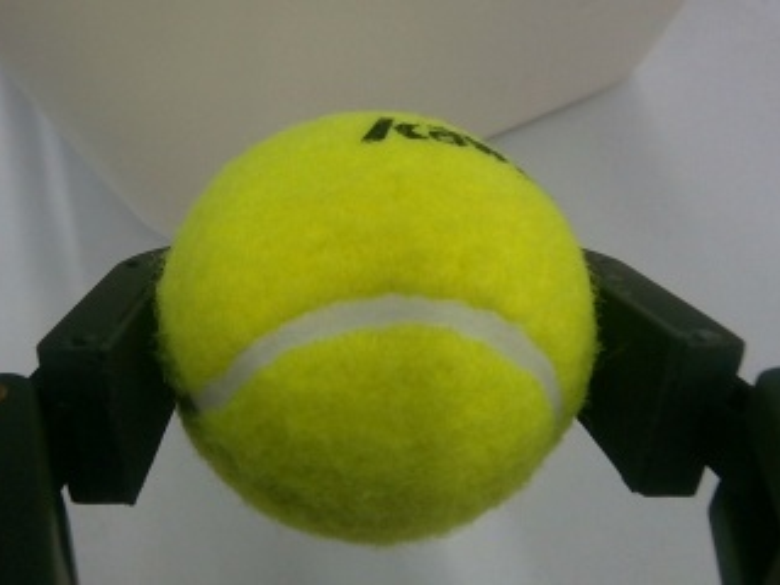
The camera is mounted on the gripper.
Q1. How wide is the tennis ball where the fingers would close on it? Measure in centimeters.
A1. 5.8 centimetres

